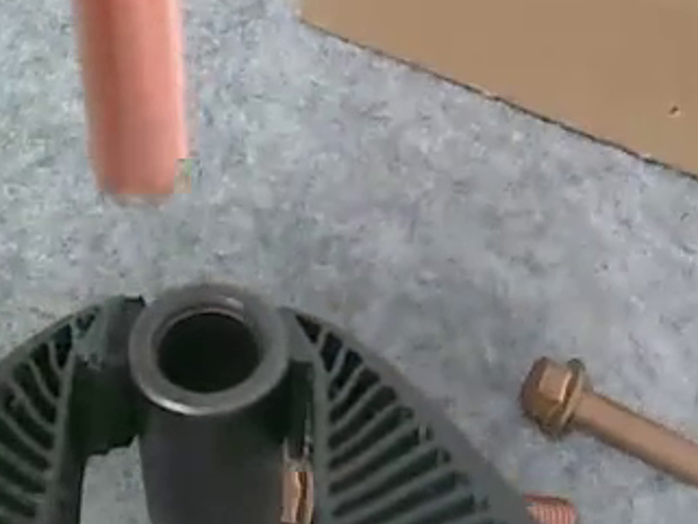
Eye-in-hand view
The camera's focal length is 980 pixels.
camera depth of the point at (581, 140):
31.2 centimetres
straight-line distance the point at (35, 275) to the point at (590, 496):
15.1 centimetres
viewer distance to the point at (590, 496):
25.6 centimetres
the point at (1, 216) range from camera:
26.0 centimetres
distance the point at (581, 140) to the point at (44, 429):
24.3 centimetres
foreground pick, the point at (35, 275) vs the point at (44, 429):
the point at (44, 429)
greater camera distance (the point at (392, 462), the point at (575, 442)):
the point at (575, 442)
